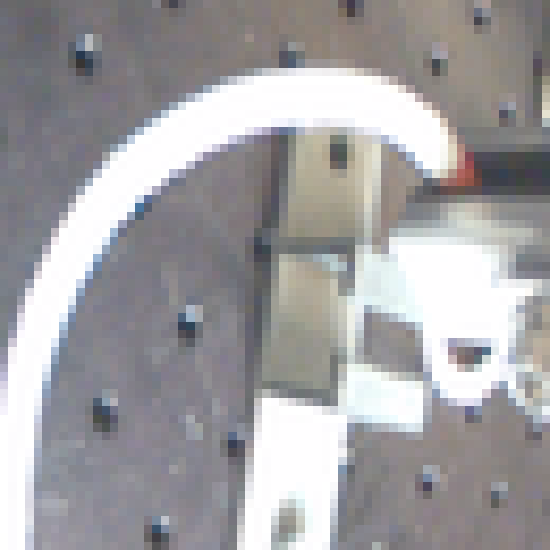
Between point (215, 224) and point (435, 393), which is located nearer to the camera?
point (215, 224)

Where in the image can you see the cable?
(114,224)

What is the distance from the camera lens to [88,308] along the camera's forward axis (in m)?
0.179

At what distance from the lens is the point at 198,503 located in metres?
0.197

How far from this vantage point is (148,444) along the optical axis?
0.618 ft

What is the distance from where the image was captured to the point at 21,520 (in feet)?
0.494

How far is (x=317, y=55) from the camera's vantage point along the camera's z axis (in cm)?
21.8

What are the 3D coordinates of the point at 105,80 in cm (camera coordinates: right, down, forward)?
(-3.5, -3.0, 18.0)

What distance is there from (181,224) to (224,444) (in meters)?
0.039

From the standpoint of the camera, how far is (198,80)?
195 millimetres

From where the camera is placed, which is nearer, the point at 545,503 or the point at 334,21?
the point at 334,21

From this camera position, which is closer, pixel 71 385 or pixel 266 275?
pixel 71 385

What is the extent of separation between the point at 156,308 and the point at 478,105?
0.120 meters

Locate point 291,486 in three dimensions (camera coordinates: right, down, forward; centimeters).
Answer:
(0.4, 3.8, 21.1)

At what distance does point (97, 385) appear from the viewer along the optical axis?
0.180 meters

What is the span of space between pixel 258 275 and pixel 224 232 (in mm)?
12

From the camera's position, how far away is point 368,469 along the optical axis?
233mm

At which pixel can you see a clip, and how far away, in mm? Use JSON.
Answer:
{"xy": [334, 376], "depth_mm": 188}

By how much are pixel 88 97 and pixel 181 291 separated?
0.038 m
